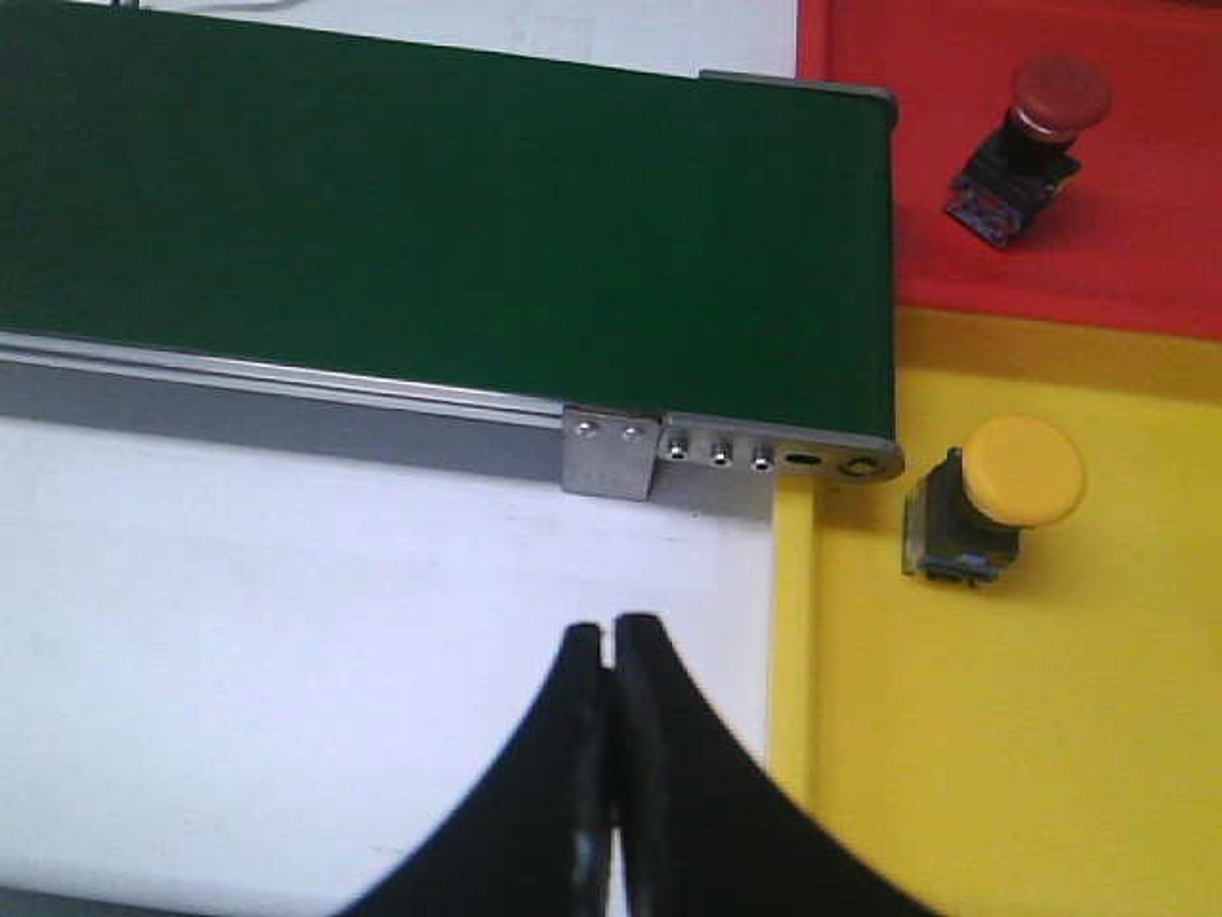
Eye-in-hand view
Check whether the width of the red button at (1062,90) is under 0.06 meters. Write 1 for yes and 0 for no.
1
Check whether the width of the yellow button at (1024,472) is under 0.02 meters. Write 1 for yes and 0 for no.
0
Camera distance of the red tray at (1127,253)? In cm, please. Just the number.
42.8
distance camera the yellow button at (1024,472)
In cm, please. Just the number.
29.6
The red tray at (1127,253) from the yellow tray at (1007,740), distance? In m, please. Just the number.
0.232
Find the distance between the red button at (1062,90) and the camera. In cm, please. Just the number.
36.6
